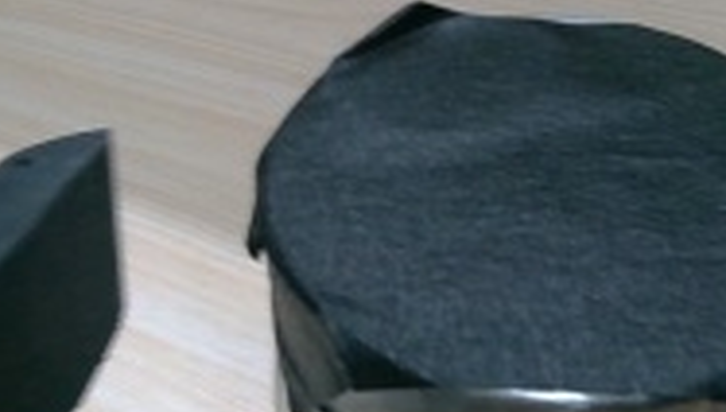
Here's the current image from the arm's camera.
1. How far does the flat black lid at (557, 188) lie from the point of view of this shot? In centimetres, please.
Close to 7.6 cm.
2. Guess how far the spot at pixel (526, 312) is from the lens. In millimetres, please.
66 mm, roughly.
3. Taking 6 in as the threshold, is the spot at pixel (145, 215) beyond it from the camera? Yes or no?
Yes.
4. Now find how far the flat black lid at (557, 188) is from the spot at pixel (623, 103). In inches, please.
That's roughly 0.6 in.
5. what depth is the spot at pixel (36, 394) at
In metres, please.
I'd say 0.079 m.
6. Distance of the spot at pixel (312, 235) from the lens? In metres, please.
It's 0.074 m away.
